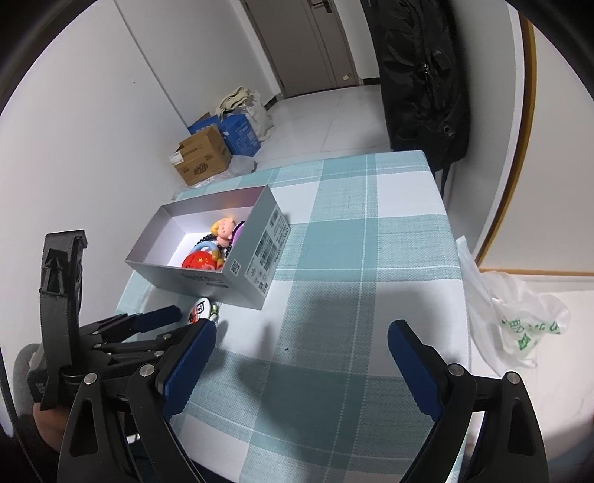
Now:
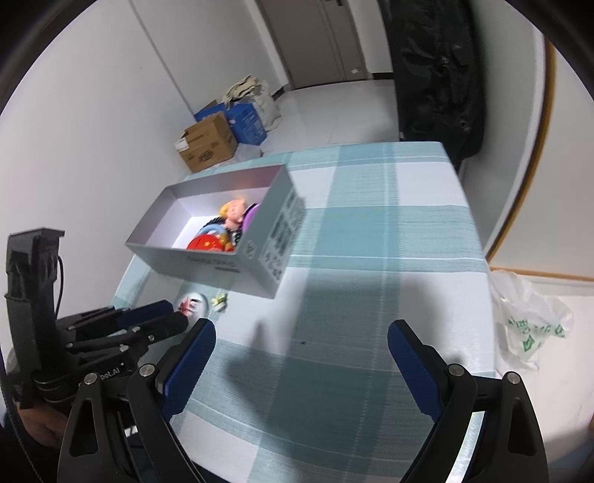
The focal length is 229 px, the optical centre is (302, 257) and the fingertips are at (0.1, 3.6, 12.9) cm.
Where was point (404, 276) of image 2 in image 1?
[380, 286]
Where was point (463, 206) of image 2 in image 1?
[441, 214]
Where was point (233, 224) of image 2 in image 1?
[224, 241]
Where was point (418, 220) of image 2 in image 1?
[395, 231]
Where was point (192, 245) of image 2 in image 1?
[187, 261]
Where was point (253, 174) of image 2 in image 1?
[240, 194]
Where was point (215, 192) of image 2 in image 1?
[206, 211]
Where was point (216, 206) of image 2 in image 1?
[208, 224]
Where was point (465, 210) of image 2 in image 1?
[442, 218]
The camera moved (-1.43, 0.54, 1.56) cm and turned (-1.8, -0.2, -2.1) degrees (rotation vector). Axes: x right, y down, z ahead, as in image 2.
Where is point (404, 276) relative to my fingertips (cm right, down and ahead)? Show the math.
Same point in image 1: (380, 286)
Lens distortion: too large to triangulate
Depth by eye ≈ 15.8 cm
Right of the camera ≈ 7.5 cm
Down from the camera ≈ 1.4 cm
Offset = (right, down, depth) − fingertips = (7.5, 1.4, 15.8) − (0.1, 3.6, 12.9) = (7.4, -2.2, 2.9) cm
Would closing now pinch that exact spot? no
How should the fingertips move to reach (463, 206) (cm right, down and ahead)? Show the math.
Same point in image 1: (441, 214)
Lens distortion: too large to triangulate
Depth by eye ≈ 17.3 cm
Right of the camera ≈ 15.1 cm
Down from the camera ≈ -4.8 cm
Offset = (right, down, depth) − fingertips = (15.1, -4.8, 17.3) − (0.1, 3.6, 12.9) = (15.0, -8.4, 4.4) cm
Would closing now pinch that exact spot? no
